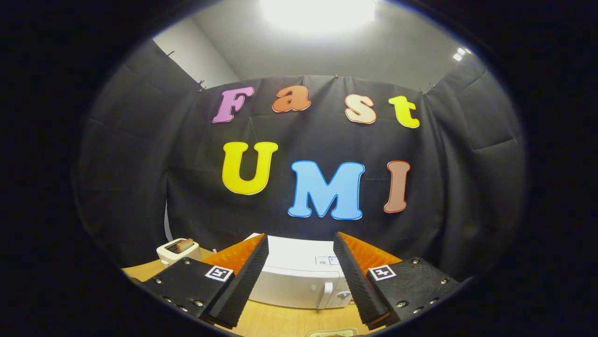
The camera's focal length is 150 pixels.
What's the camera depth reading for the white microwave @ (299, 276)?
30.9 centimeters

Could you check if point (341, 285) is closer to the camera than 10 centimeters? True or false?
false

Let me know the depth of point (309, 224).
64.9 centimeters

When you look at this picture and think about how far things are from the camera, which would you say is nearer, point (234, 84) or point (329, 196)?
point (329, 196)

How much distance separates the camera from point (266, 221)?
66.9 centimeters

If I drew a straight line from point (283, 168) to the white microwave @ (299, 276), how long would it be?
51.4 centimeters

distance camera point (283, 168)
69.6 centimeters

